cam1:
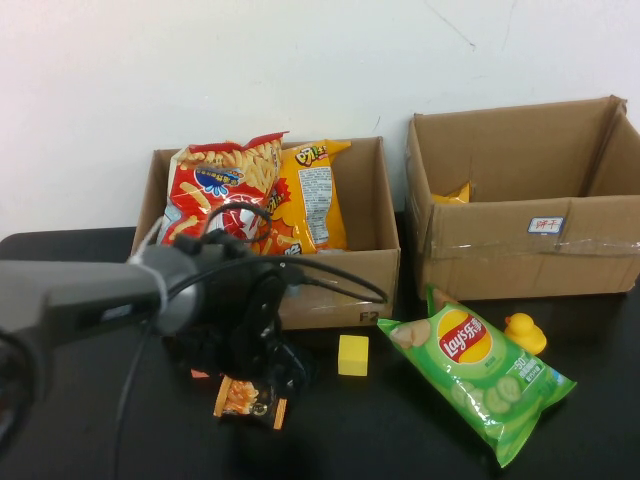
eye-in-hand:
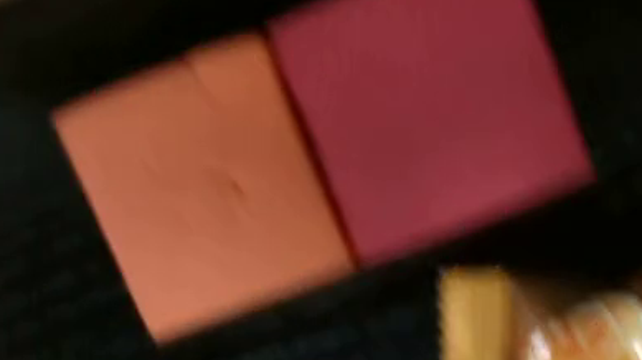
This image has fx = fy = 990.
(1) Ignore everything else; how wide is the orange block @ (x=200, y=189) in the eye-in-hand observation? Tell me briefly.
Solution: Approximately 3.5 cm.
